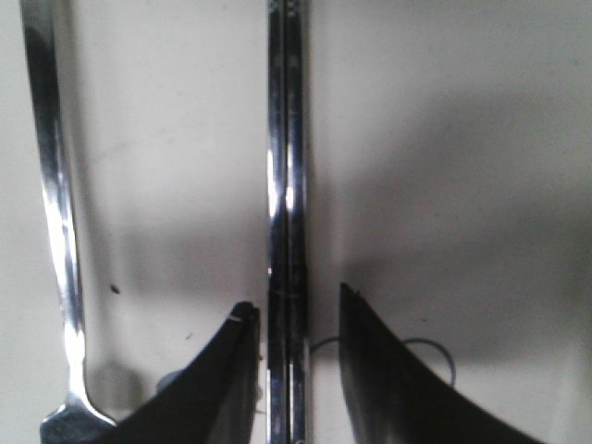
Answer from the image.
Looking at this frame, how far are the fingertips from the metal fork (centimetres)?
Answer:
6.7 centimeters
